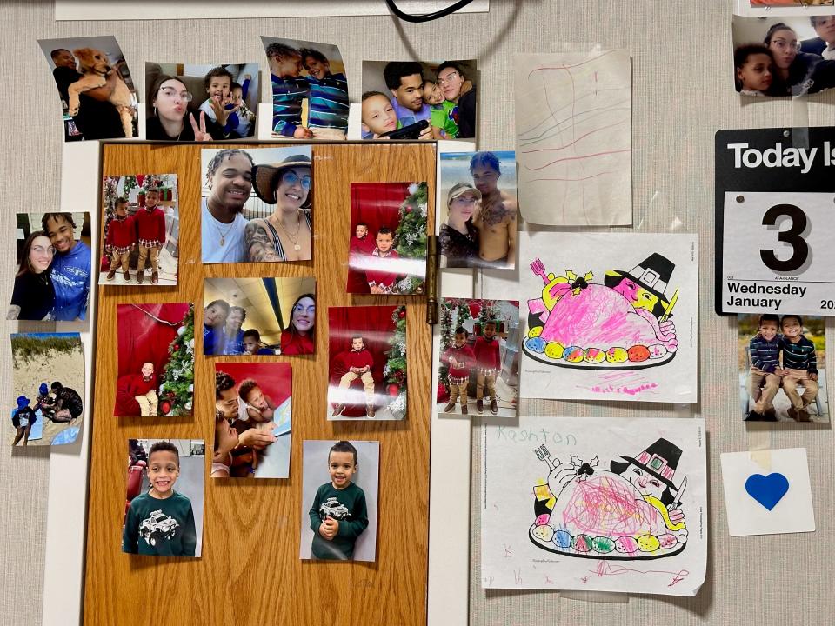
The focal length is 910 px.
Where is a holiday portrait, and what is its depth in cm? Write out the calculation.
Pixel: (164, 497)
Endpoints: (160, 556), (168, 439)
Span in pixels = √((168 - 160)² + (556 - 439)²) = 117 px
Physical span ≈ 15.0 cm
Depth = focal length · physical span / span in pixels = 910 · 15.0 / 117 = 116.7 cm
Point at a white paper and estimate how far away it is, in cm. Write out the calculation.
Pixel: (594, 504)
Endpoints: (481, 502), (705, 506)
Span in pixels = √((705 - 481)² + (506 - 502)²) = 224 px
Physical span ≈ 28.2 cm
Depth = focal length · physical span / span in pixels = 910 · 28.2 / 224 = 114.6 cm
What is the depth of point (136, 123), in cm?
119.2
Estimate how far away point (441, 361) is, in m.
1.15
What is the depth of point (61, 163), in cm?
120.4
